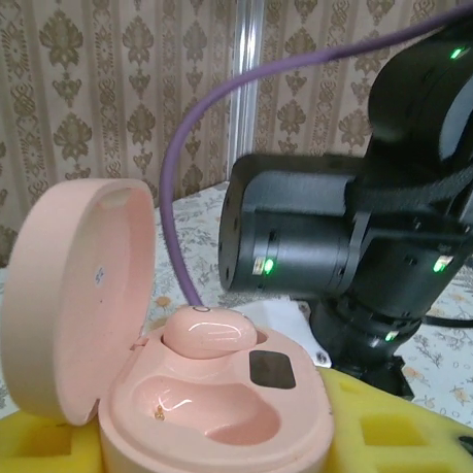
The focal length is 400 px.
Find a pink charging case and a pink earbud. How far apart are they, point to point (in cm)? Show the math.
Pink charging case: pixel (227, 419), depth: about 6.7 cm
Pink earbud: pixel (200, 332), depth: about 8.3 cm
Offset across the image: about 1.2 cm
Depth offset = 8.3 - 6.7 = 1.6 cm
Straight-line distance = sqrt(offset across the image^2 + depth offset^2) = sqrt(1.2^2 + 1.6^2) = 2.0 cm
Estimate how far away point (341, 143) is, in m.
0.808
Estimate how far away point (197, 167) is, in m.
0.879
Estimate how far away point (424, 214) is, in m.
0.191
